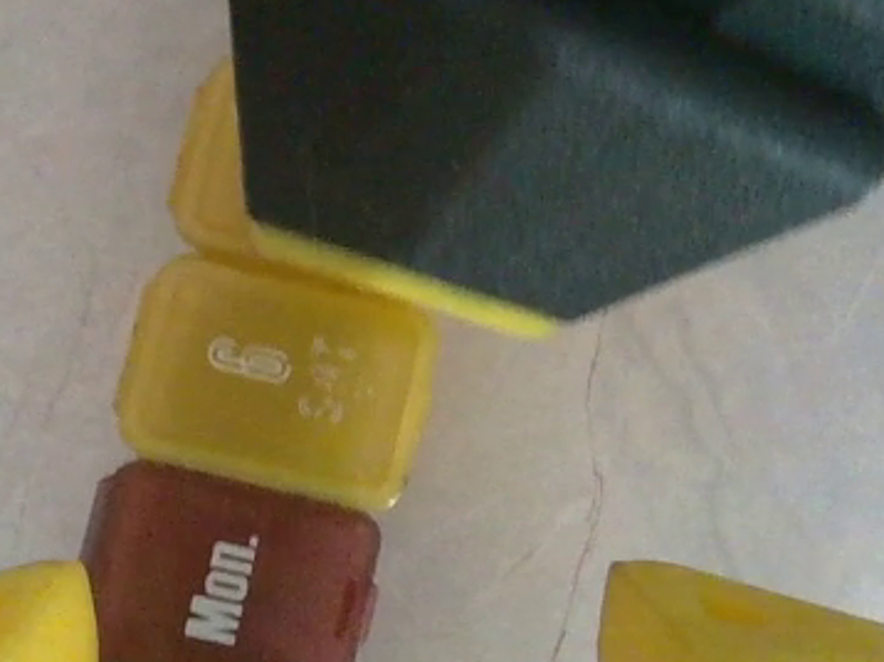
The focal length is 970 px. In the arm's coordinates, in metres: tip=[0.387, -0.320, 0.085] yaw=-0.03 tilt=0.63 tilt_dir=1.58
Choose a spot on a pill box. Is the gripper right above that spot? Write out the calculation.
Pill box: pixel (282, 379)
Spot straight below the gripper: (353, 557)
Error right in the picture ~ -0.010 m
Error up in the picture ~ 0.024 m
Picture right, in the arm's axes = (cos(yaw), sin(yaw)) = (cos(-0.03), sin(-0.03)) = (1.000, -0.030)
Picture up, in the arm's axes = (-sin(yaw), cos(yaw)) = (0.030, 1.000)
Move = error right * picture right + error up * picture up = -0.010 * (1.000, -0.030) + 0.024 * (0.030, 1.000) = (-0.009, 0.024) m
New position = tip + move = (0.387, -0.320) + (-0.009, 0.024) = (0.378, -0.296) m
Length of the move = sqrt((-0.009)**2 + 0.024**2) = 0.026 m
Lined up (within 0.02 m)? 0.026 >= 0.02, so no
